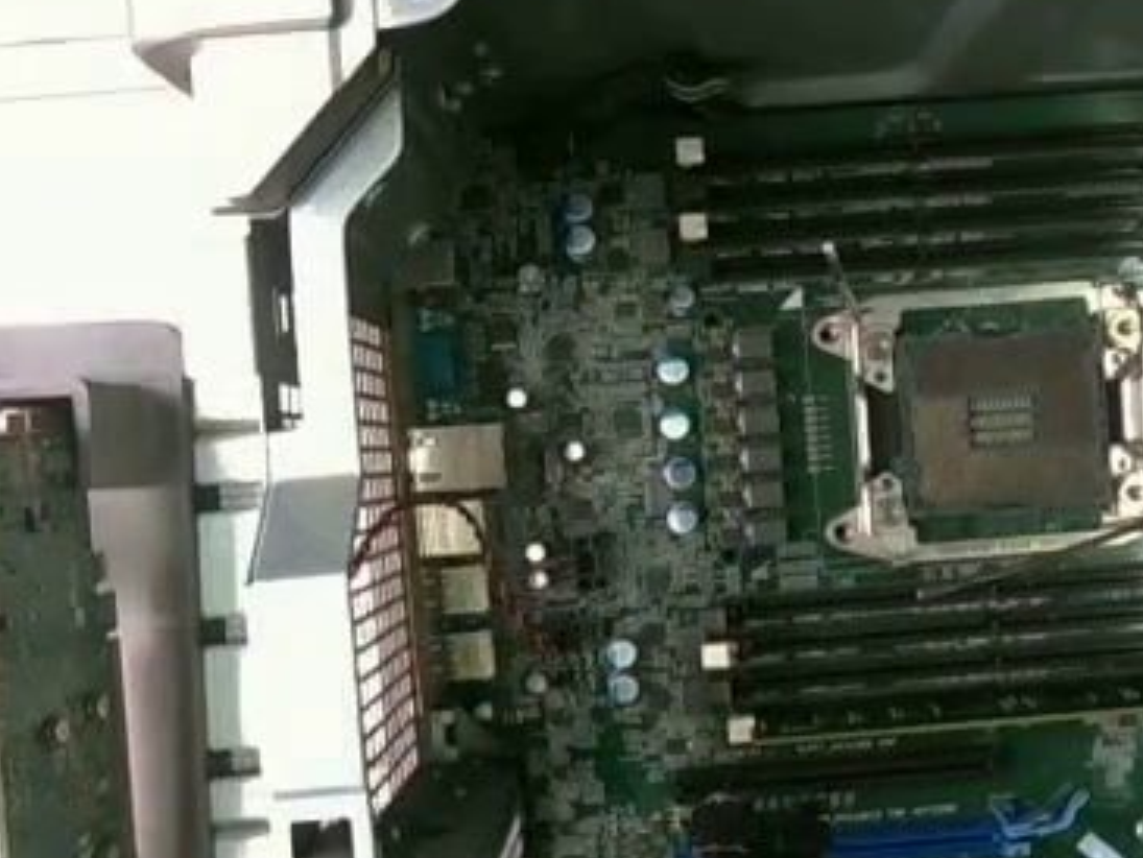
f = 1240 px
width of the processor chip at pixel <1009, 427> (m):
0.06
estimated depth of the processor chip at pixel <1009, 427> (m):
0.35
